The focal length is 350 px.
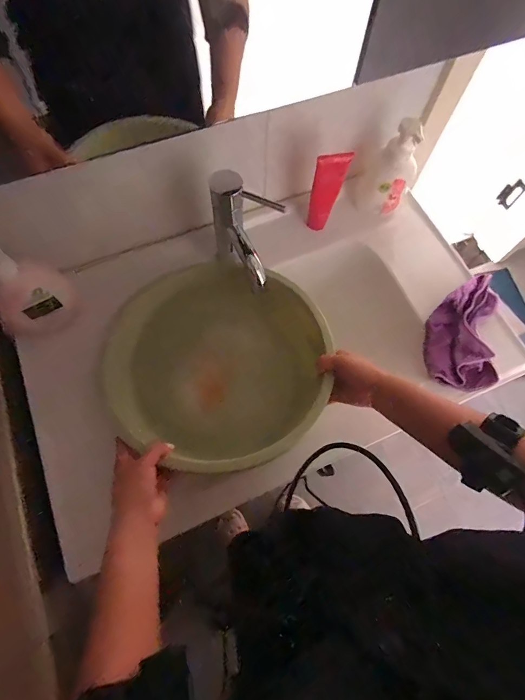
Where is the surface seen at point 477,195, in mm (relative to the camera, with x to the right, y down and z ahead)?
(902, -650, 1492)

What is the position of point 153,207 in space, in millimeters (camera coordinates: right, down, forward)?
(-177, -231, 576)

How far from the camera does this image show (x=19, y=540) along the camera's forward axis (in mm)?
477

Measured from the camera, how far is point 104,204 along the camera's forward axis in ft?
1.795

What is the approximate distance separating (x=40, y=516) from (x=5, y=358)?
24.7 centimetres

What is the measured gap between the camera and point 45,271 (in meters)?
0.531

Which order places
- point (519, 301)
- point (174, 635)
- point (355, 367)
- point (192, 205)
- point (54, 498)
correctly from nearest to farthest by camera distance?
point (174, 635) → point (355, 367) → point (54, 498) → point (192, 205) → point (519, 301)

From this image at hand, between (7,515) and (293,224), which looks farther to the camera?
(293,224)

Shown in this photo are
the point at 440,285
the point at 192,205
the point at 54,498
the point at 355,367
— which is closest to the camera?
the point at 355,367

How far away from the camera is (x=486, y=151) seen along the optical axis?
1.417 m

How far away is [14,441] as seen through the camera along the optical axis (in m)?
0.533

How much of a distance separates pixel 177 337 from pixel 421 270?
470mm

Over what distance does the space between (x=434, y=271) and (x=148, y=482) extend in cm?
60.1

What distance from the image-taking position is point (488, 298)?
0.627 metres

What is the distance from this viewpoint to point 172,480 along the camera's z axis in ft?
1.431

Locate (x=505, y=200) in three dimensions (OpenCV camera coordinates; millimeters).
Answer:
(981, -604, 1434)

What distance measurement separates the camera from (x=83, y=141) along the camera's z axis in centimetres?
58.0

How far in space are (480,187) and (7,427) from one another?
1.770 meters

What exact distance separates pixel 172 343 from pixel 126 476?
0.248 m

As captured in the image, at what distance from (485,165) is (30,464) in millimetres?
1766

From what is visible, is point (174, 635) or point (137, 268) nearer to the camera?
point (174, 635)

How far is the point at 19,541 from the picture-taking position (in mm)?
477

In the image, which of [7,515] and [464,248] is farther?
[464,248]
